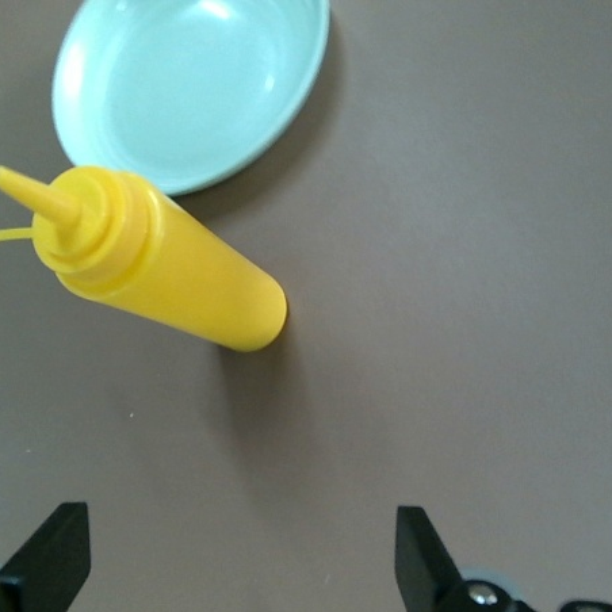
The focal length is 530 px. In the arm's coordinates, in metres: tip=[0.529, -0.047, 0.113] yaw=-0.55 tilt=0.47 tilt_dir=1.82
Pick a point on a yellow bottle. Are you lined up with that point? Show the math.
Yellow bottle: at (121, 244)
Where the gripper would land: (338, 485)
Gap right in the image ≈ -0.031 m
Gap up in the image ≈ 0.085 m
Image right, in the arm's axes = (cos(yaw), sin(yaw)) = (cos(-0.55), sin(-0.55)) = (0.853, -0.523)
Image up, in the arm's axes = (-sin(yaw), cos(yaw)) = (0.523, 0.853)
Move = gap right × image right + gap up × image up = -0.031 × (0.853, -0.523) + 0.085 × (0.523, 0.853) = (0.018, 0.089) m
New position = tip + move = (0.529, -0.047) + (0.018, 0.089) = (0.547, 0.042) m
Distance to move = √(0.018² + 0.089²) = 0.091 m
Lined up (within 0.02 m)? 0.091 ≥ 0.02, so no
